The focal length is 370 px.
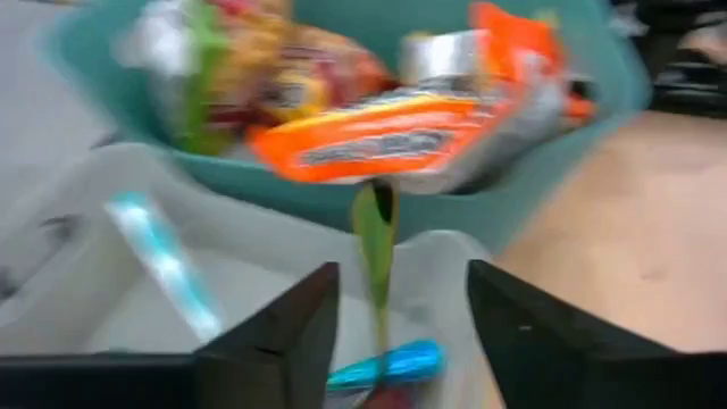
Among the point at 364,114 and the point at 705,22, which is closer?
the point at 364,114

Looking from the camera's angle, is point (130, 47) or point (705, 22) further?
point (705, 22)

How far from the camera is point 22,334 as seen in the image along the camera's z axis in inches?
6.87

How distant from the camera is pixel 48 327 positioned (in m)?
0.18

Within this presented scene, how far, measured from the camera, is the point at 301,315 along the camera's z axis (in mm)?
71

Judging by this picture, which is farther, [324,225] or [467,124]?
[324,225]

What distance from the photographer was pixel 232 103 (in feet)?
0.65

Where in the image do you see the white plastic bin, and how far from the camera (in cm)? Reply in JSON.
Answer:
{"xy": [102, 261], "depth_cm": 19.5}

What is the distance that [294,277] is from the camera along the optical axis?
21.5cm

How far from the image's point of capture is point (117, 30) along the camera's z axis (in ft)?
0.67

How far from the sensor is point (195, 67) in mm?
168

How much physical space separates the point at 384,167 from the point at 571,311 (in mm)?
89

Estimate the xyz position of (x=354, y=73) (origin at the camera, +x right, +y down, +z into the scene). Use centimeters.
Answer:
(-0.7, -8.8, 24.1)

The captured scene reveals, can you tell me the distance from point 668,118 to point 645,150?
0.06 meters

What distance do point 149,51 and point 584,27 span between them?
9.29 inches

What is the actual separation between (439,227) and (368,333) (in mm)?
72

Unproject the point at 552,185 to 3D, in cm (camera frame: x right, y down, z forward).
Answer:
(8.7, -1.0, 17.1)

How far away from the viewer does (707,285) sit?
22.4cm
